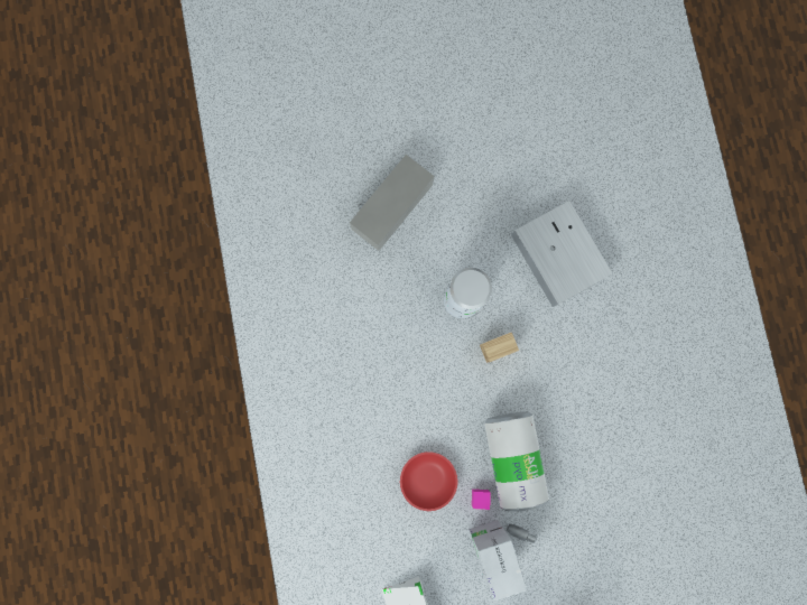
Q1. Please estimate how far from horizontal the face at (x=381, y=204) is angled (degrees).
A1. About 0°

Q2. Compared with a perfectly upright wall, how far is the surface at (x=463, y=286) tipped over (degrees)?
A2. About 90°

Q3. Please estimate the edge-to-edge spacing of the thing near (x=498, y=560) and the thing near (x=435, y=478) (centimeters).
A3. About 5 centimeters

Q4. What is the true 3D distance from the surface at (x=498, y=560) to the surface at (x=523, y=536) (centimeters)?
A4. About 12 centimeters

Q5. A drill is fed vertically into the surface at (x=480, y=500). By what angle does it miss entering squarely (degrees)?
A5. About 1°

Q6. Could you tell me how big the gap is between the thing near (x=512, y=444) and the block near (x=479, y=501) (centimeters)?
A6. About 1 centimeter

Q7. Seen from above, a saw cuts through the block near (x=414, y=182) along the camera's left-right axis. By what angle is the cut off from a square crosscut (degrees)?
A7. About 37°

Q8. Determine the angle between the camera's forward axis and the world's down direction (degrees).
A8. About 6°

